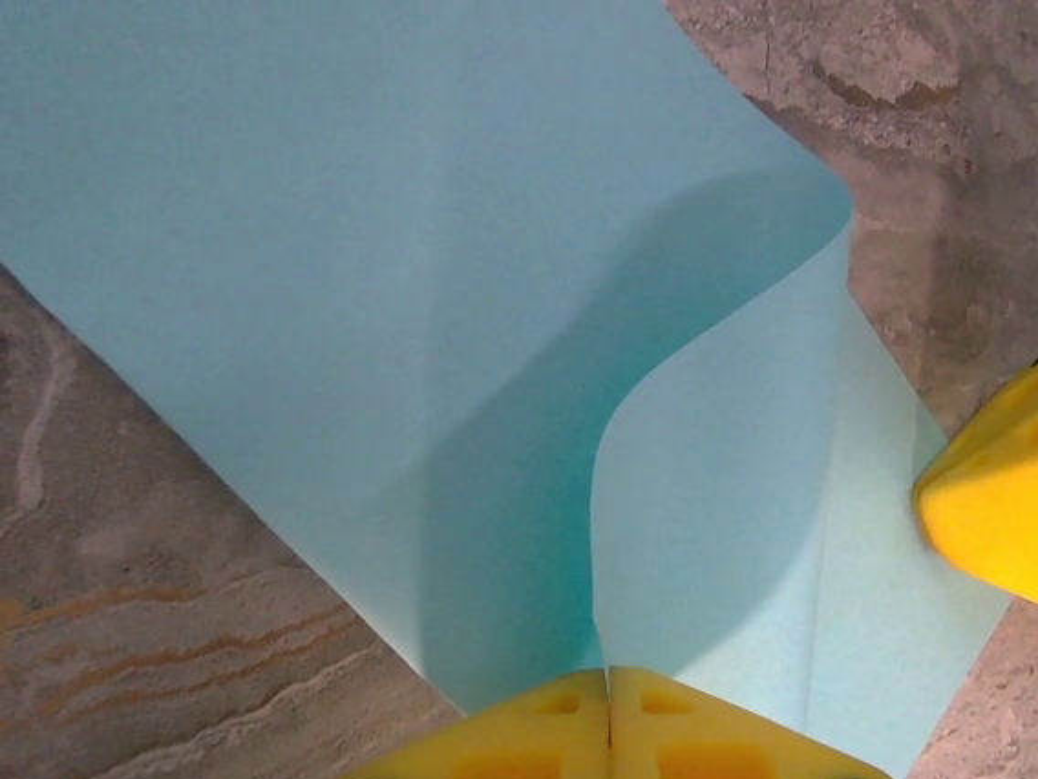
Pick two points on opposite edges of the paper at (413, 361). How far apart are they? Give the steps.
Physical size ≈ 10.6 cm
Edge pixels: (106, 361), (836, 361)
Size in the image = 836 − 106 = 730 px
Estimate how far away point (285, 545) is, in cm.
8.8
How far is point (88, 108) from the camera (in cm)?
8.1
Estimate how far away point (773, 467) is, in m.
0.111
